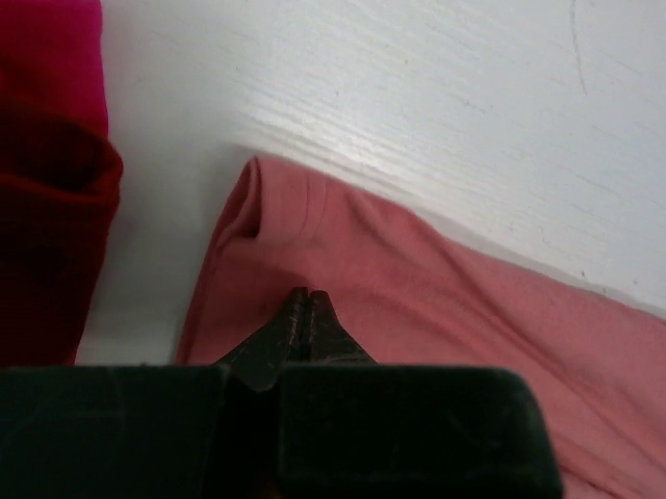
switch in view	Nope.
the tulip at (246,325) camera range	Tulip not visible.
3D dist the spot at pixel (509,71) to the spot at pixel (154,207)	139 mm.
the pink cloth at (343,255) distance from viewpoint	135 mm.
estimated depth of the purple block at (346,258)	Not in the image.
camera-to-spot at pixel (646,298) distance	217 mm.
